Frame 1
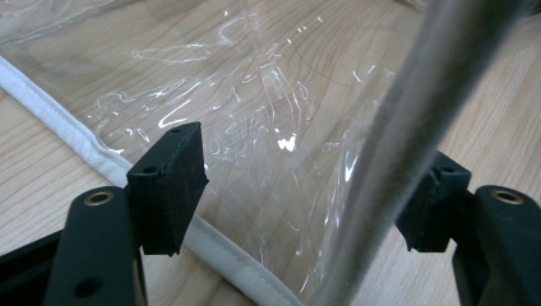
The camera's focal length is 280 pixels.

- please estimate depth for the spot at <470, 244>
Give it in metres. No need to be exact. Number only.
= 0.07
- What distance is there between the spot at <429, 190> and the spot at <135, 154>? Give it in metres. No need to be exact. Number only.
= 0.11
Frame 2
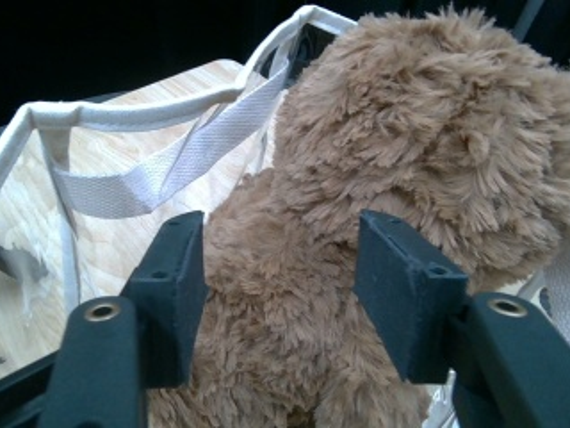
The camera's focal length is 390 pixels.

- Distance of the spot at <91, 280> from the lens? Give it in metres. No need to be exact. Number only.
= 0.32
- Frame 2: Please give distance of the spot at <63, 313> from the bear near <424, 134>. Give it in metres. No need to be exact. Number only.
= 0.30
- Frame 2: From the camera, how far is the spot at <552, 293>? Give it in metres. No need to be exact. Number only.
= 0.17
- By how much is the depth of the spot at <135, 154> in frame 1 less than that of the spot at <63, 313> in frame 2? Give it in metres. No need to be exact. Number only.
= 0.18
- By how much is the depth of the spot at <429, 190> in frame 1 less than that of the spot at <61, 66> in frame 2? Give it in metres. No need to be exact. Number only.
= 1.12
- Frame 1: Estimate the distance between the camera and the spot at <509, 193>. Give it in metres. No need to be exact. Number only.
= 0.07
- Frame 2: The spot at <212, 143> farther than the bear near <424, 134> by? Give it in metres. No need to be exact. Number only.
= 0.09
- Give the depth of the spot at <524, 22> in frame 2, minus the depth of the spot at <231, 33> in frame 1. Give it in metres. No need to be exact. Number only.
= 1.59
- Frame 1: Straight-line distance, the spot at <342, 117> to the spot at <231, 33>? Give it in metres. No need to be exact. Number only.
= 0.09
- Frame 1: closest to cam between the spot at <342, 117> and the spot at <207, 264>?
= spot at <207, 264>
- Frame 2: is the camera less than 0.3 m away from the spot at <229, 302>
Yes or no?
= yes
